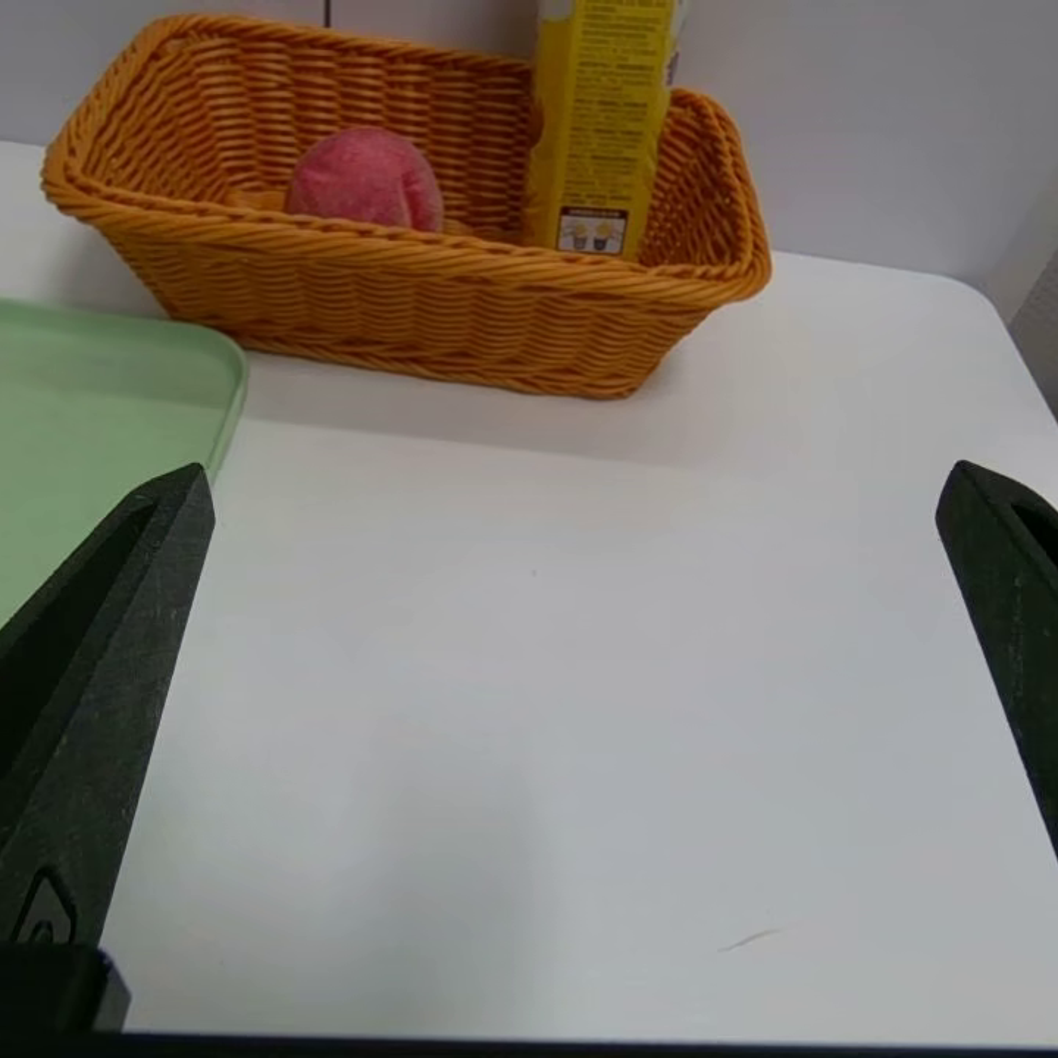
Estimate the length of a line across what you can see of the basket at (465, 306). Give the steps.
True size ≈ 29.3 cm
Edge pixels: (47, 153), (769, 264)
Size in the image = √((769 − 47)² + (264 − 153)²) = 730 px
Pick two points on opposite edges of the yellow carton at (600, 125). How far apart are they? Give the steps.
True size ≈ 5.5 cm
Edge pixels: (534, 120), (660, 130)
Size in the image = √((660 − 534)² + (130 − 120)²) = 126 px
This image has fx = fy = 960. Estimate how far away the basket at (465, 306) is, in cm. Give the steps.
Depth = focal length × true size ÷ size in the image = 960 × 29.3 ÷ 730 = 38.5 cm
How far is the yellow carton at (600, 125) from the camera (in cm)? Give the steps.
Depth = focal length × true size ÷ size in the image = 960 × 5.5 ÷ 126 = 41.9 cm
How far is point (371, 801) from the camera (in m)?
0.302
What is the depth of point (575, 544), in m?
0.393
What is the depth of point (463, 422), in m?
0.435
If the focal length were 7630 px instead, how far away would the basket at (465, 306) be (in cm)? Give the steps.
Depth = focal length × true size ÷ size in the image = 7630 × 29.3 ÷ 730 = 306.2 cm
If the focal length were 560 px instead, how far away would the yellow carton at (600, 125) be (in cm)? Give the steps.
Depth = focal length × true size ÷ size in the image = 560 × 5.5 ÷ 126 = 24.4 cm
